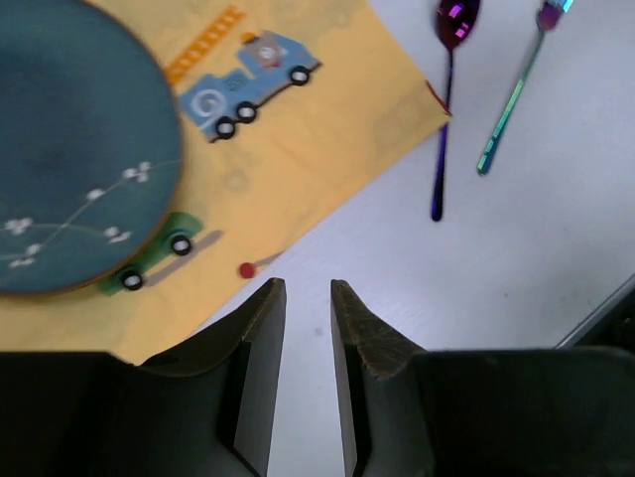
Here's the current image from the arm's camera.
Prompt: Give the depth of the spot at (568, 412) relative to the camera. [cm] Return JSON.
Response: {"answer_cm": 3.1}

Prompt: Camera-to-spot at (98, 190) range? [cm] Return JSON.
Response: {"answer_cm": 28.6}

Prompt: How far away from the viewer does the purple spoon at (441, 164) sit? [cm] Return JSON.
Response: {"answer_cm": 34.6}

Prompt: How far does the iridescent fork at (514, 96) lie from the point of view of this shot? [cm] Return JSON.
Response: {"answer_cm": 35.8}

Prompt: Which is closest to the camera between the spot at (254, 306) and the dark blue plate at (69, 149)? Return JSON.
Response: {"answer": "spot at (254, 306)"}

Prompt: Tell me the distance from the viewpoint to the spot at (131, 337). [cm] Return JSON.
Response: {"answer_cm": 30.0}

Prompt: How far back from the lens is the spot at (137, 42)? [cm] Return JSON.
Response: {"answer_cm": 27.1}

